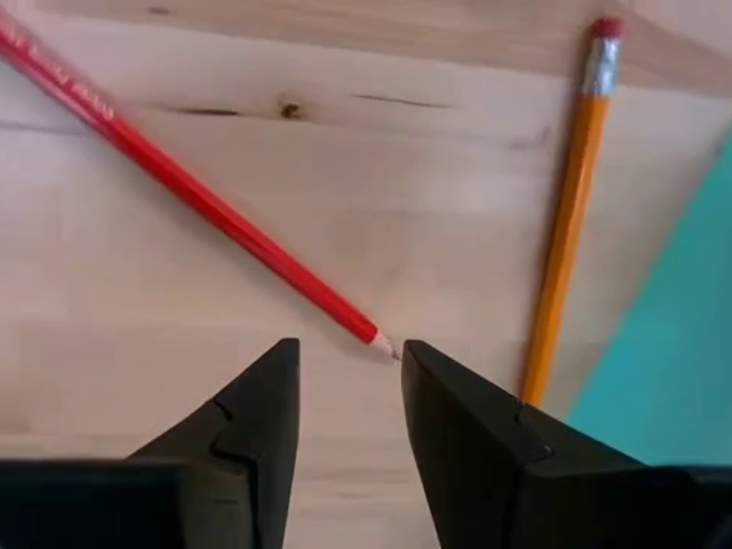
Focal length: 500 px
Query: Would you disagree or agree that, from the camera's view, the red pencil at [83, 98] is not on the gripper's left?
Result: disagree
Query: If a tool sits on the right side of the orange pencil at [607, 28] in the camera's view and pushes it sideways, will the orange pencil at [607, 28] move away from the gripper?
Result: no
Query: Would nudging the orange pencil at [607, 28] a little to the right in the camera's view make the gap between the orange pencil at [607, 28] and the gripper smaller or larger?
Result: larger
